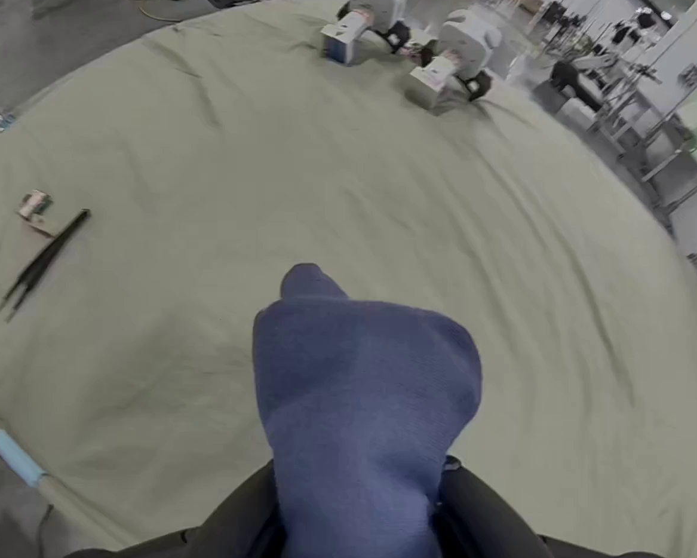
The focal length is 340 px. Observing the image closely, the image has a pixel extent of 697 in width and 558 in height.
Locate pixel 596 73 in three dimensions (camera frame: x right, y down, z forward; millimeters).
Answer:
(2858, -2495, 2792)

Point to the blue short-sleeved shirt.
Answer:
(357, 397)

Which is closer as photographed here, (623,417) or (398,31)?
(623,417)

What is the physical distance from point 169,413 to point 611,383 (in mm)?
484

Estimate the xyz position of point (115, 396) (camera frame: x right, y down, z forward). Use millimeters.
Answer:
(-160, 76, 186)

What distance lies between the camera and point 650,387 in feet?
1.202

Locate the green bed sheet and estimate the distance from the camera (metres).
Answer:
(294, 187), 0.321 metres

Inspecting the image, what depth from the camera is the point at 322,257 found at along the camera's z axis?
0.950 ft

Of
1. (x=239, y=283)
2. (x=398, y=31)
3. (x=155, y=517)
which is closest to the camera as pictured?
(x=155, y=517)

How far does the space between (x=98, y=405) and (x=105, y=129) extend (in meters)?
0.290

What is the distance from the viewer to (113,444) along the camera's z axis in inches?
6.72

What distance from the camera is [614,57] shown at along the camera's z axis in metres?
2.361

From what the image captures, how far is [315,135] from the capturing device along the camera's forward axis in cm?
37.2

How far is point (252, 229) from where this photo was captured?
11.15 inches

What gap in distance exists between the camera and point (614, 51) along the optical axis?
7.589 ft

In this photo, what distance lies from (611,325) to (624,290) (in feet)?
0.412

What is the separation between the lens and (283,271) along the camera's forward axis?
0.271 metres

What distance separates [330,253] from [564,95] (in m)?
4.043

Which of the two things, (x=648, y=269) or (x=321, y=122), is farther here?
(x=648, y=269)
